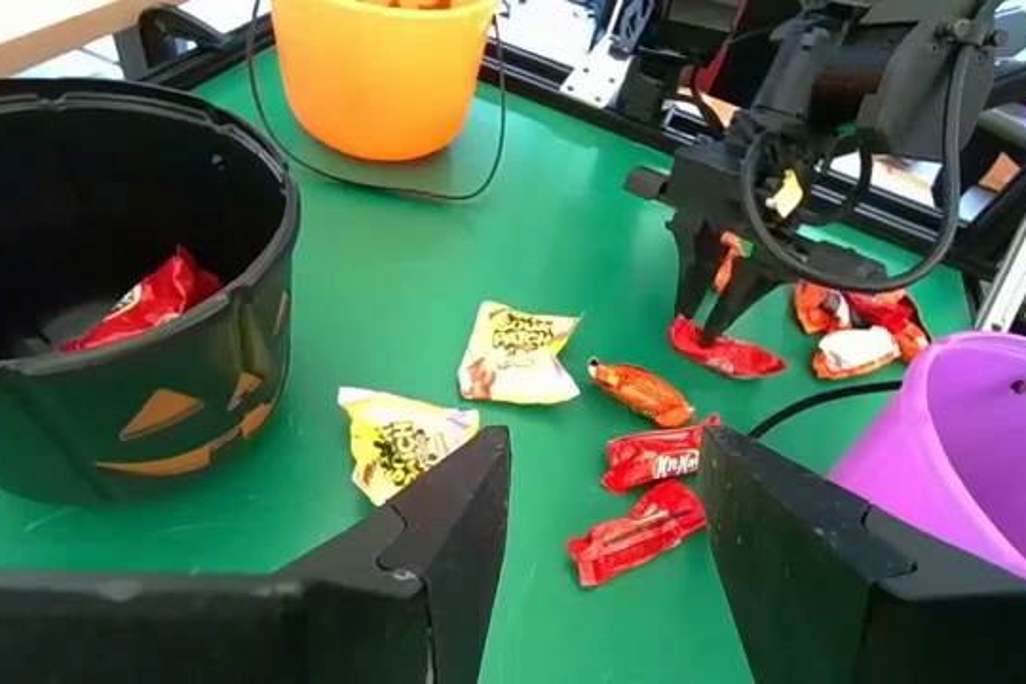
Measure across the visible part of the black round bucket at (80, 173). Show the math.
Actual size ≈ 19.4 cm
Edges: (107, 82), (107, 500)
Size in pixels = 500 − 82 = 418 px
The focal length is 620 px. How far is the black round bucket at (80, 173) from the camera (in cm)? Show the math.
Distance from the camera = focal length × actual size / size in pixels = 620 × 19.4 / 418 = 28.8 cm
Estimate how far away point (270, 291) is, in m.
0.244
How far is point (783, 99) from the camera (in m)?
0.362
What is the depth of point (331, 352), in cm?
37.7
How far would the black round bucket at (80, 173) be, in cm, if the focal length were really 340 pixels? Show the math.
Distance from the camera = focal length × actual size / size in pixels = 340 × 19.4 / 418 = 15.8 cm
